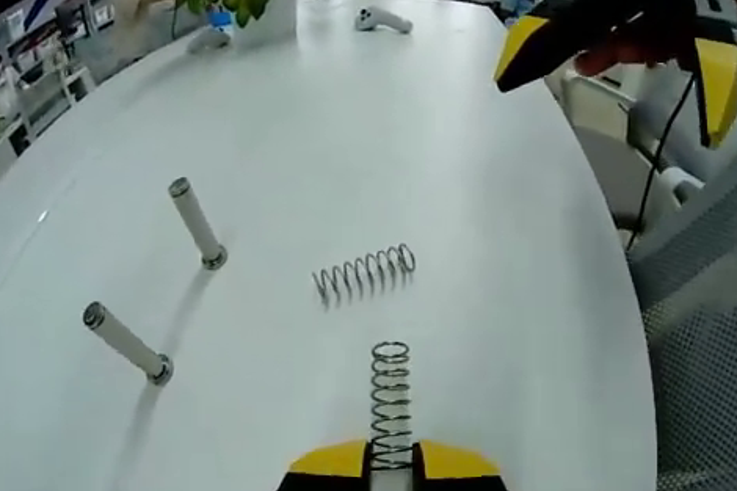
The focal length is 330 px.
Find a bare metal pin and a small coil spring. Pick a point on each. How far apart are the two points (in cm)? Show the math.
Bare metal pin: at (212, 251), depth ≈ 17.1 cm
Small coil spring: at (394, 261), depth ≈ 18.4 cm
Gap across the image ≈ 10.6 cm
Depth gap = 18.4 - 17.1 = 1.3 cm
Total distance = √(gap across the image² + depth gap²) = √(10.6² + 1.3²) = 10.7 cm
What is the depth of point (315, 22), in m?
0.631
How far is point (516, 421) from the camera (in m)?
0.136
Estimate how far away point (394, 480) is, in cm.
12.0
